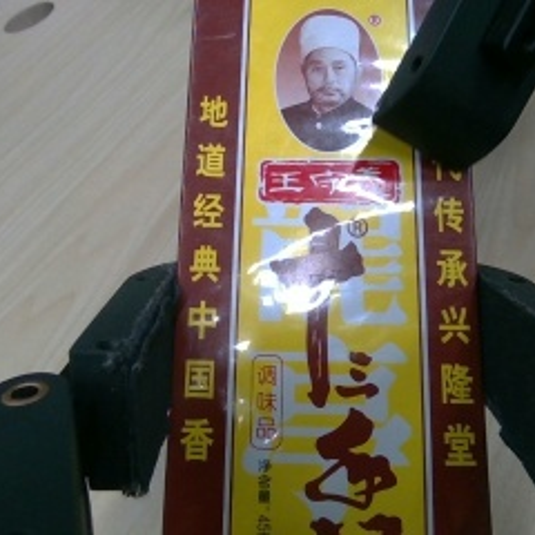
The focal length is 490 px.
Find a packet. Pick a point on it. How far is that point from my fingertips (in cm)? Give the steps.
Where the fingertips would meet: pixel (322, 299), depth ≈ 11.4 cm
Packet: pixel (328, 413), depth ≈ 7.9 cm
Forward = object depth - fingertip depth = 7.9 - 11.4 = -3.5 cm
Right of the fingertips ≈ -0.2 cm
Down from the fingertips ≈ 1.6 cm
Total distance = sqrt(forward^2 + right^2 + down^2) = sqrt((-3.5)^2 + (-0.2)^2 + 1.6^2) = 3.9 cm
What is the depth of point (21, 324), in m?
0.221
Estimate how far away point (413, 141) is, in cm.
8.4
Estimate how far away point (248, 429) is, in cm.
7.9
